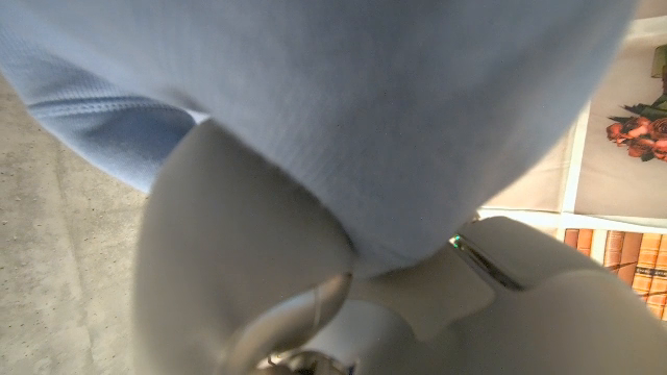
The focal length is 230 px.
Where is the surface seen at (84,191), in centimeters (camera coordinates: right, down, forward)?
(-72.8, -2.1, 67.4)

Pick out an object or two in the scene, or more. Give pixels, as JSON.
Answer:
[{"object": "hoodie", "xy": [344, 94]}]

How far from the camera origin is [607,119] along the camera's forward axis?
272 mm

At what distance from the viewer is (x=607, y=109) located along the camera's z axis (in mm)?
270

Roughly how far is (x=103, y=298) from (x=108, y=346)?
6.00 inches

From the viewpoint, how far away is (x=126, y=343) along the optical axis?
2.610 ft

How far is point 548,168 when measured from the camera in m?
0.301

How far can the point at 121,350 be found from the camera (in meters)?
0.784

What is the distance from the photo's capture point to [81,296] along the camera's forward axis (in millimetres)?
682

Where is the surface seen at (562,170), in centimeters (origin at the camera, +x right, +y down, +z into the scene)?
(29.0, -3.4, 29.4)

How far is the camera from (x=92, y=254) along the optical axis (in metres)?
0.698

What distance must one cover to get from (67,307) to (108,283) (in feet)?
0.318

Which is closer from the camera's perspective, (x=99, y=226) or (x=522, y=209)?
(x=522, y=209)

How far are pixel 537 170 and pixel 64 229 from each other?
1.076 meters

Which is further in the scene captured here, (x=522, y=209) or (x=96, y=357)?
(x=96, y=357)

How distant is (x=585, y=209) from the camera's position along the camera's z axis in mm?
292
